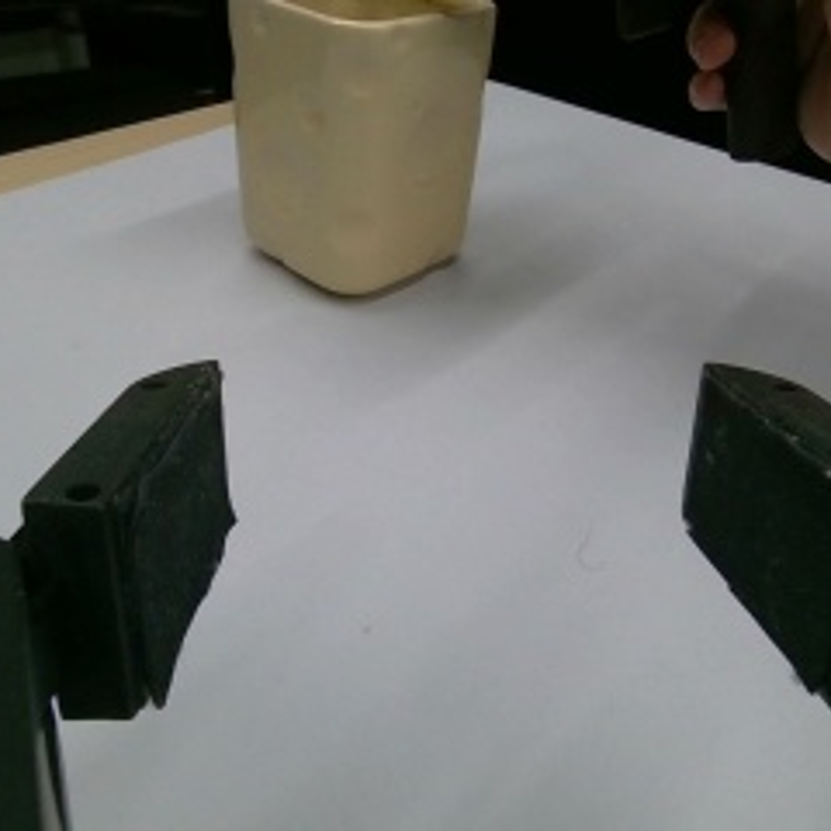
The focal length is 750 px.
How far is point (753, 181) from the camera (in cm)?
46.4
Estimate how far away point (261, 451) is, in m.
0.245
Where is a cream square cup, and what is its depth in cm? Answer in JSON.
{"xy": [361, 70], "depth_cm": 25.2}
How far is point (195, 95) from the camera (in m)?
1.154
